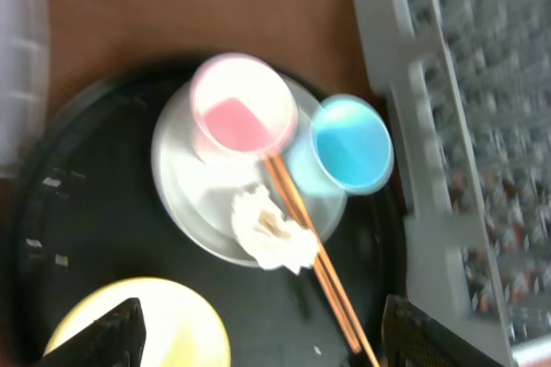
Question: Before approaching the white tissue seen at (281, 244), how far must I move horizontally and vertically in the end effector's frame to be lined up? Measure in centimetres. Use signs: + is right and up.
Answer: (1.3, -10.0)

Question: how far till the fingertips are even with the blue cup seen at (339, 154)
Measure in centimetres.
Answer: 24.0

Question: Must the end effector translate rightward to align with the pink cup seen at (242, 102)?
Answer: no

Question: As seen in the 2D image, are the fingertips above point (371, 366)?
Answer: yes

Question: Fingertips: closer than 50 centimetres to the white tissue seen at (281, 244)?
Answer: yes

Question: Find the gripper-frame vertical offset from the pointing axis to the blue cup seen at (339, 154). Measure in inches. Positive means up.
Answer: -1.7

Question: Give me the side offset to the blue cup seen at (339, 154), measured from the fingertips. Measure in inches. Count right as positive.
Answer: 2.7

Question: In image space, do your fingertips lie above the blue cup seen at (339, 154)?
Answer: no

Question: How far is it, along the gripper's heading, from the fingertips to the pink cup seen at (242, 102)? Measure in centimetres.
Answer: 21.3

